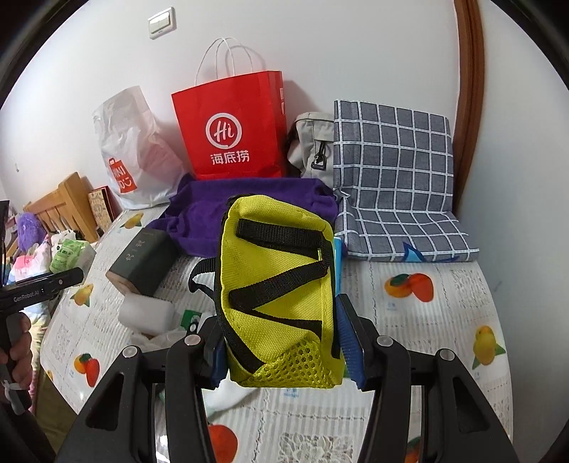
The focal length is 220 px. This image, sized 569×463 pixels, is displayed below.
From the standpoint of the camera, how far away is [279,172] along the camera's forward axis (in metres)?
0.481

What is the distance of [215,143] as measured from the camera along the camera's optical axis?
1.436 feet

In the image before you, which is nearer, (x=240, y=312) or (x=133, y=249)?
(x=240, y=312)

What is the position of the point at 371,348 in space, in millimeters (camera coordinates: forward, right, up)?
(69, 30, -39)

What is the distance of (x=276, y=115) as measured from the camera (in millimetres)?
406

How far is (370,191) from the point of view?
393 mm

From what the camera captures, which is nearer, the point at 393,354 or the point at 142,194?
the point at 393,354

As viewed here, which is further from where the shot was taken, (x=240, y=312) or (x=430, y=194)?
(x=430, y=194)

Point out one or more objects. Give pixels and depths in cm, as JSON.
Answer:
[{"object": "white foam block", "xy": [145, 313], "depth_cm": 24.8}, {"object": "dark green box", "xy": [142, 264], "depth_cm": 28.7}, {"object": "grey checked cushion", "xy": [391, 171], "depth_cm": 37.4}]

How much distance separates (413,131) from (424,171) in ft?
0.274

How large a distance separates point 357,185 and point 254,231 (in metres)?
0.338

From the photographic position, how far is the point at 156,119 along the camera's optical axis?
19.71 inches

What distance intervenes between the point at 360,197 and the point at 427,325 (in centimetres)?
26.1

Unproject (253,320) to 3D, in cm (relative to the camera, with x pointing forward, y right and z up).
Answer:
(8.5, -1.5, -3.2)

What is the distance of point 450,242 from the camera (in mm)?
309

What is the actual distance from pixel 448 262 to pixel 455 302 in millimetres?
83

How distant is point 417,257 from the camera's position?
309mm

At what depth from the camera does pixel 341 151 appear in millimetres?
361
